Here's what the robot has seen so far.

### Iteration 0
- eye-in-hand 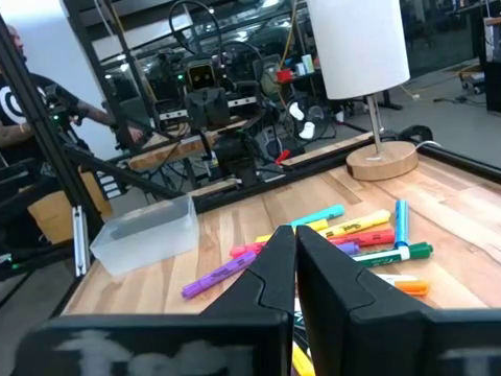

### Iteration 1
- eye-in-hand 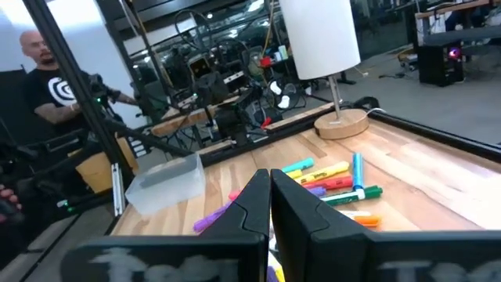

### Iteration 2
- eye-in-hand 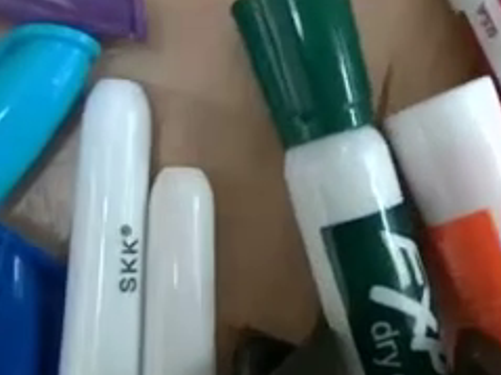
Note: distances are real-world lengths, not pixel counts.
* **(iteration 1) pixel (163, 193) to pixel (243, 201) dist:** 22.6 inches
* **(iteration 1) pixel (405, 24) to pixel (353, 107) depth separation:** 143.9 inches
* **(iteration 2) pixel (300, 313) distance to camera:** 4.5 inches
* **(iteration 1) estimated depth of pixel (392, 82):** 153.3 inches
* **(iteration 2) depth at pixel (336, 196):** 3.8 inches
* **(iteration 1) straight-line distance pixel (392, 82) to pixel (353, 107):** 147.5 inches
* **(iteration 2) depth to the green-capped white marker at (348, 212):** 3.8 inches
